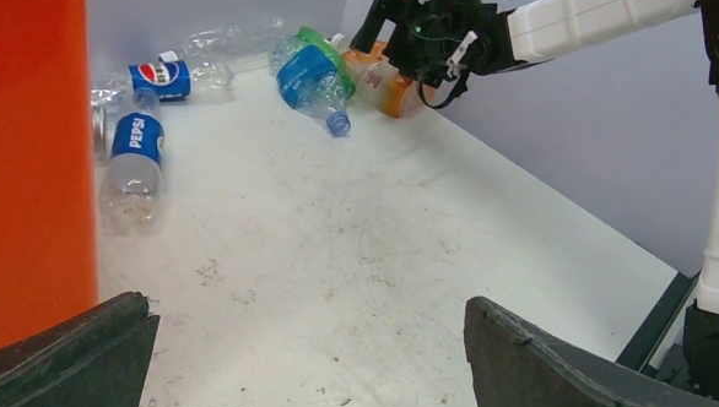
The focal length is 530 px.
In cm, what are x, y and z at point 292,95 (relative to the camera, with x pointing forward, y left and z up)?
(81.0, 10.2, 16.3)

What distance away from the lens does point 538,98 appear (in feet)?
2.797

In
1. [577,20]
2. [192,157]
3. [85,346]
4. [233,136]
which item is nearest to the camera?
[85,346]

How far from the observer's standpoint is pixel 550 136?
0.860 metres

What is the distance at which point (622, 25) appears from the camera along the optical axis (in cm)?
50.6

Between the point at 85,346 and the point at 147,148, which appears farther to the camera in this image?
the point at 147,148

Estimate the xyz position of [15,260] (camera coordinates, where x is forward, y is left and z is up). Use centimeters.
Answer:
(30.3, 20.8, -3.4)

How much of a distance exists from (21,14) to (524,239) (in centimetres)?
62.3

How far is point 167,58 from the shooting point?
76.8cm

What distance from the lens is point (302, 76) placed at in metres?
0.808

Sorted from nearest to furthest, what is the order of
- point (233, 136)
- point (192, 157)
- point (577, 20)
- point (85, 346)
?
point (85, 346), point (577, 20), point (192, 157), point (233, 136)

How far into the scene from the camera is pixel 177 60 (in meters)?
0.737

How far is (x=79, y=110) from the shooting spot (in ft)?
0.941

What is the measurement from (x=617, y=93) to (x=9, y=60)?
0.756 meters

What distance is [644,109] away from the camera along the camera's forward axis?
2.501 ft

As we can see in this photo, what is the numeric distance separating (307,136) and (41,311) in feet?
1.556

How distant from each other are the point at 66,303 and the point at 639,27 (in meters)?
0.532

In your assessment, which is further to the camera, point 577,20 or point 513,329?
point 577,20

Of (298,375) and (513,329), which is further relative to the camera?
(298,375)

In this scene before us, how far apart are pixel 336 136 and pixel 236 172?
0.179 metres

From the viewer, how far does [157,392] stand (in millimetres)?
428

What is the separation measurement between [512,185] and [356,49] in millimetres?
301

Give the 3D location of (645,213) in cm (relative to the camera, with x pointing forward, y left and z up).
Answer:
(80.3, -41.8, -1.7)
